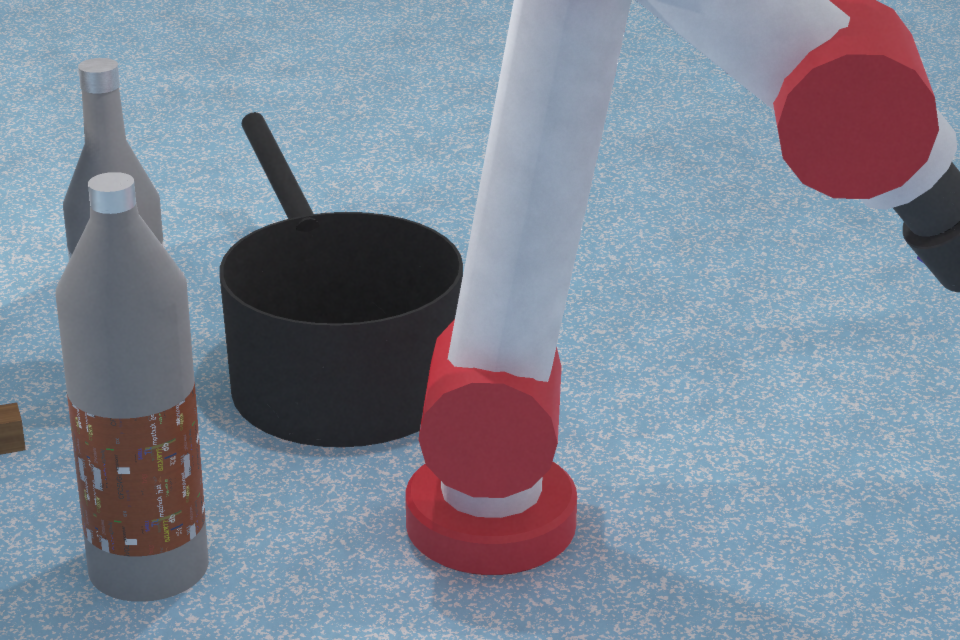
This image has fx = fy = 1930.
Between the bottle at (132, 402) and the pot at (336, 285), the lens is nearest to the bottle.
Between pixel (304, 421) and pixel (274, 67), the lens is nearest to pixel (304, 421).
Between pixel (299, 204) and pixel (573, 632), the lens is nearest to pixel (573, 632).
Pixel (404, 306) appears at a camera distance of 1.70 m.
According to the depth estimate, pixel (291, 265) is 1.68 m from the camera.
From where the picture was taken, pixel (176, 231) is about 1.89 m away.
